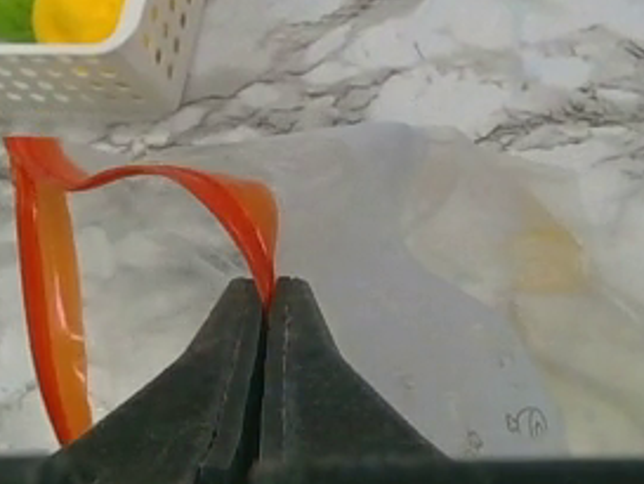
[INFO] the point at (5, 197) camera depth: 50 cm
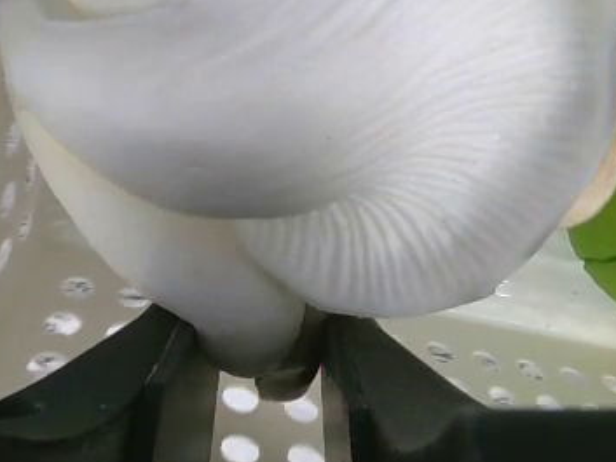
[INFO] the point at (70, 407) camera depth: 7 cm
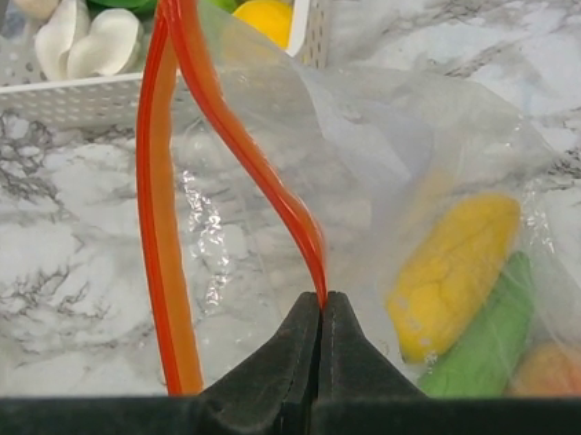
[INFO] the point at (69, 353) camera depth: 45 cm
